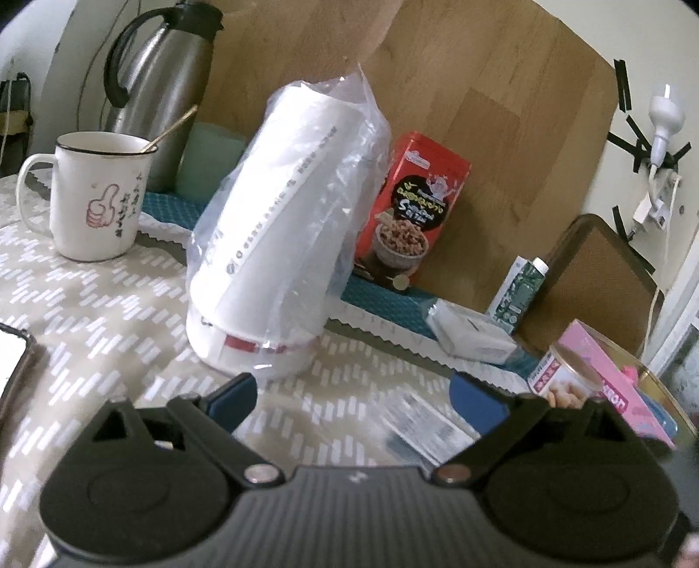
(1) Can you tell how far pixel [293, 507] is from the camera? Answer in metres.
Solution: about 0.049 metres
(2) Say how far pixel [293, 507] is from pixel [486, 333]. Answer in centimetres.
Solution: about 29.1 centimetres
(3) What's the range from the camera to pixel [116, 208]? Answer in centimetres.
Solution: about 17.1 centimetres
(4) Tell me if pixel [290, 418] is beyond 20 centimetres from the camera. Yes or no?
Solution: no
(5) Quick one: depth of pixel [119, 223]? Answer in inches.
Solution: about 7.1 inches
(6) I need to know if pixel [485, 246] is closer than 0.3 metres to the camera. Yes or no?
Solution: no
